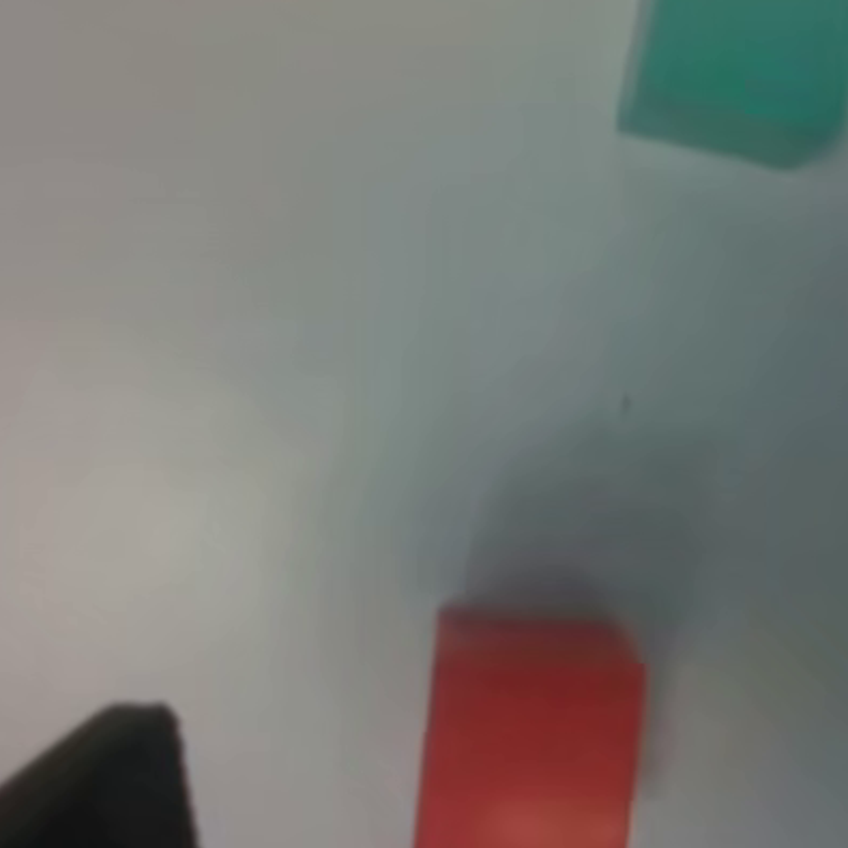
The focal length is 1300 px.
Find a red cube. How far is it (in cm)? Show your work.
Position in the image: (529, 743)
Endpoints: (423, 739), (639, 762)
Apparent span = √((639 − 423)² + (762 − 739)²) = 217 px
Actual span ≈ 4.0 cm
Distance from the camera = focal length × actual span ÷ apparent span = 1300 × 4.0 ÷ 217 = 24.0 cm
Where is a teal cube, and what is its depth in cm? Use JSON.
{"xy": [754, 33], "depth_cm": 24.6}
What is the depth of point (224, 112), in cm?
27.3
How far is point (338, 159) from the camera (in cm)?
27.7
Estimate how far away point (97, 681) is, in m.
0.269
